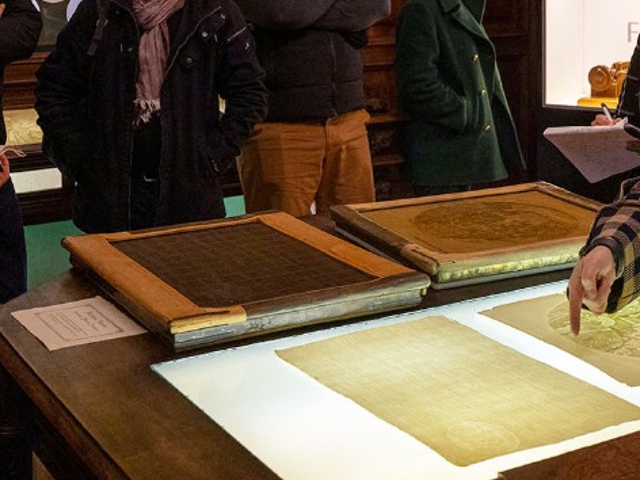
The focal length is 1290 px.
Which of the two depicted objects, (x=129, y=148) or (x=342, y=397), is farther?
(x=129, y=148)

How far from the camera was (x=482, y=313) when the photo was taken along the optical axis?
2057 mm

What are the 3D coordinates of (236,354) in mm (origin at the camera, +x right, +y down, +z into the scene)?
(-119, 165, 1884)

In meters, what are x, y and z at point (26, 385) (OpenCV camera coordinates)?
(-0.42, 0.21, 1.87)

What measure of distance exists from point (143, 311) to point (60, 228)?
11.2 ft

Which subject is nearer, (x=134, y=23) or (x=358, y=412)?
(x=358, y=412)

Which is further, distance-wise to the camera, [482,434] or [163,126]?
[163,126]

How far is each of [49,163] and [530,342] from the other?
3600 millimetres

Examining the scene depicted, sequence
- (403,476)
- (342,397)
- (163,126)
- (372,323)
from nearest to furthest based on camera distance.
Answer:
(403,476) → (342,397) → (372,323) → (163,126)

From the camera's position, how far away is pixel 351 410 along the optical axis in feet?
5.37

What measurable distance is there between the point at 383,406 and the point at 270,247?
2.59 ft

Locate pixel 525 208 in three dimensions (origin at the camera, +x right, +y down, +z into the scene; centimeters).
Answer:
(42, -7, 262)

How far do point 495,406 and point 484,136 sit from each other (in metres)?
3.35

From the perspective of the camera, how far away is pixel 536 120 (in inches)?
266

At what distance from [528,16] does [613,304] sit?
5054 millimetres

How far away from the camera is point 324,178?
4.54 metres

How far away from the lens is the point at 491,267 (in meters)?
2.24

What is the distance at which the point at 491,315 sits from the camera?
2045 millimetres

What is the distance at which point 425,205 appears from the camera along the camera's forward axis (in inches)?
105

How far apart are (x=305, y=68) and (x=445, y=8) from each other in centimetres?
71

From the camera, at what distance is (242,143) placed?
3.85 metres

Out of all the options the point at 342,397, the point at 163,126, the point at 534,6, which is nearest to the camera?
the point at 342,397

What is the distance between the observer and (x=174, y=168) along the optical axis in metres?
3.80
